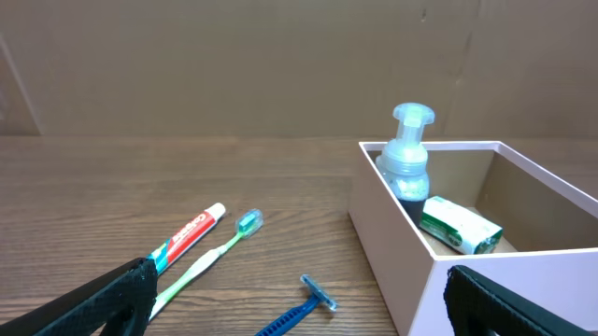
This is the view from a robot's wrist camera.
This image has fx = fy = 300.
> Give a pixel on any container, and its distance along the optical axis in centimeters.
(x=392, y=252), 25.9 centimetres
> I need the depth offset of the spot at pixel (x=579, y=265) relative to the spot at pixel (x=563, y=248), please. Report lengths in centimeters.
-8.4
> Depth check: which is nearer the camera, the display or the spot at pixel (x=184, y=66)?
No display in this image
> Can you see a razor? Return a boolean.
True
